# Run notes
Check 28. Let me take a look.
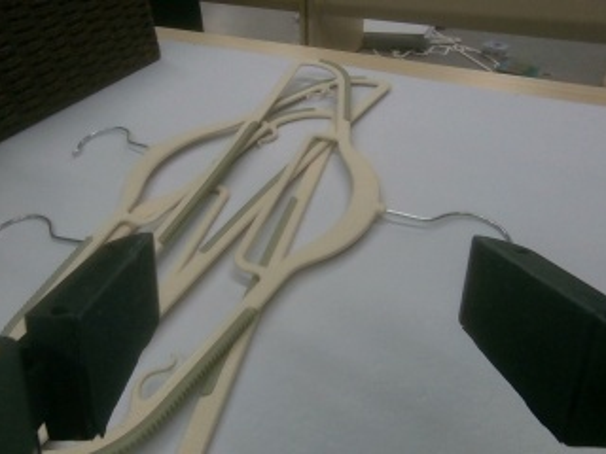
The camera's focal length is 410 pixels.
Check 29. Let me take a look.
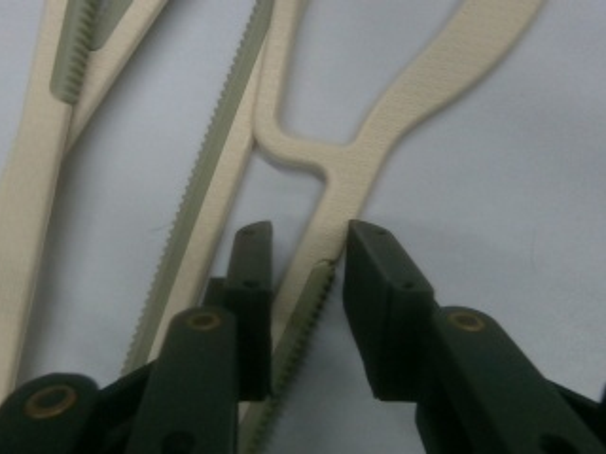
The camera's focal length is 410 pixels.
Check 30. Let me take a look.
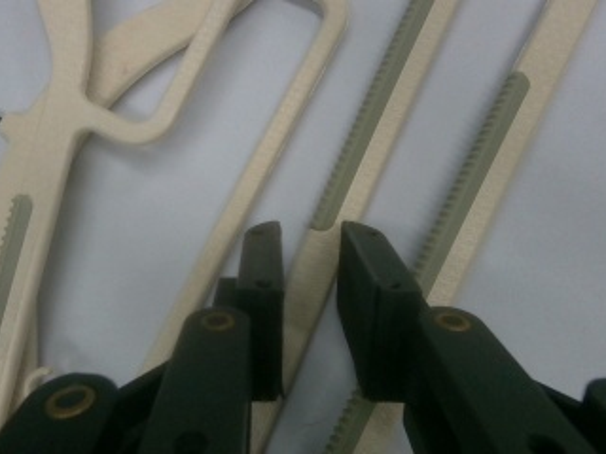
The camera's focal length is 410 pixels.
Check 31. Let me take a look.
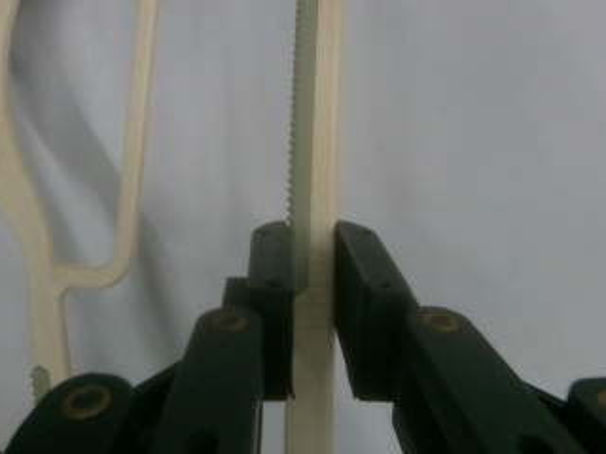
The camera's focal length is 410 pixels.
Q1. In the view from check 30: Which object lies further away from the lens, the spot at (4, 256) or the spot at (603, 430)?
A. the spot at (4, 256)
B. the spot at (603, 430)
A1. A. the spot at (4, 256)

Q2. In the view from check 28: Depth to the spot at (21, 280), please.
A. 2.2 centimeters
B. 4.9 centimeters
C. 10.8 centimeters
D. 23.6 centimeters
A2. D. 23.6 centimeters

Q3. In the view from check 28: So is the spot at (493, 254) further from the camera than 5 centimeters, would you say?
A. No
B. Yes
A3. B. Yes

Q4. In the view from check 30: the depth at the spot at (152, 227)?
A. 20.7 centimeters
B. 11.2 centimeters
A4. B. 11.2 centimeters

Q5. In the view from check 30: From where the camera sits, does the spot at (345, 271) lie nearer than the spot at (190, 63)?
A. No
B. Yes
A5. B. Yes

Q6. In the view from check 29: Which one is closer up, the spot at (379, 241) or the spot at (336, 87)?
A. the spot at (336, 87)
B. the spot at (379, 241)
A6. B. the spot at (379, 241)

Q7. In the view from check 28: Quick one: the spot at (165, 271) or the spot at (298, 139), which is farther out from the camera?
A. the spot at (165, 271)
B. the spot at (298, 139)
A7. B. the spot at (298, 139)

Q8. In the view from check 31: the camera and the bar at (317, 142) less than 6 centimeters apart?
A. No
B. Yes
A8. A. No

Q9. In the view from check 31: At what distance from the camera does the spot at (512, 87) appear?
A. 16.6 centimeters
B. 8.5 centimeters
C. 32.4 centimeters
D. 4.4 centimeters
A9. A. 16.6 centimeters

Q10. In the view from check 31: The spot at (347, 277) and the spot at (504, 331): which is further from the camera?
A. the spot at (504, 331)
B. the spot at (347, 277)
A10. A. the spot at (504, 331)

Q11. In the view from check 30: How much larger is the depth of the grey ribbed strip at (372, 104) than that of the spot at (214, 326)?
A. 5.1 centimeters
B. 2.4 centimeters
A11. A. 5.1 centimeters

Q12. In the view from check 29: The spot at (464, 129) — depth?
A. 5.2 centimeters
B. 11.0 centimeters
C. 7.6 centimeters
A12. B. 11.0 centimeters

